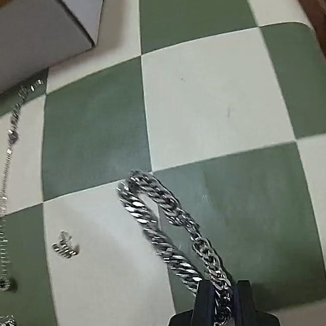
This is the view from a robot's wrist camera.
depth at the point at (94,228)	16 cm
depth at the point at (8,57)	19 cm
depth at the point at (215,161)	15 cm
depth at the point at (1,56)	19 cm
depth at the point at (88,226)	16 cm
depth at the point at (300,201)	13 cm
